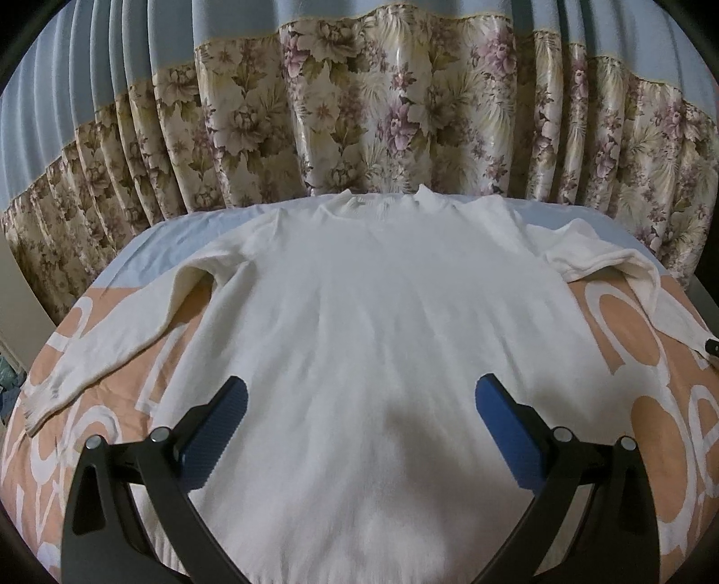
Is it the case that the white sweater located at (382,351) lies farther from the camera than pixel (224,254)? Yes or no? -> no
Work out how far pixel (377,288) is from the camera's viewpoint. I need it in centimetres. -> 25.8 centimeters
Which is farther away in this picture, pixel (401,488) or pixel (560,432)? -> pixel (401,488)
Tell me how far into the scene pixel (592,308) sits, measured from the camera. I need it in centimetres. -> 21.6 centimeters
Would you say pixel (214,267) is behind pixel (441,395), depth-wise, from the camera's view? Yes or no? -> yes
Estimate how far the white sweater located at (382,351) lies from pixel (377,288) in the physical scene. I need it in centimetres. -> 7.3 centimeters
